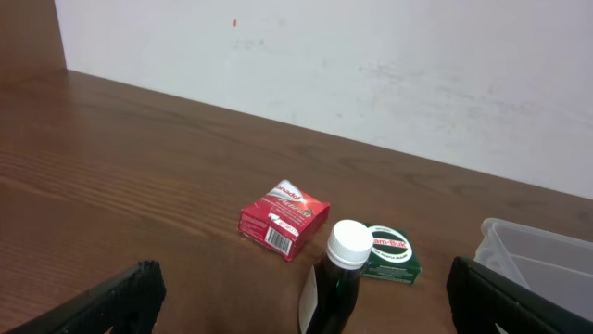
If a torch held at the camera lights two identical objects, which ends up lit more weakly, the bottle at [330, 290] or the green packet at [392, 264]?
the green packet

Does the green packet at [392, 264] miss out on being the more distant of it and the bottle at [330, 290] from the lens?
no

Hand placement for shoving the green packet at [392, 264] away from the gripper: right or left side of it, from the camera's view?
left

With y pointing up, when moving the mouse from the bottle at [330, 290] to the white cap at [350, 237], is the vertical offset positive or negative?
positive

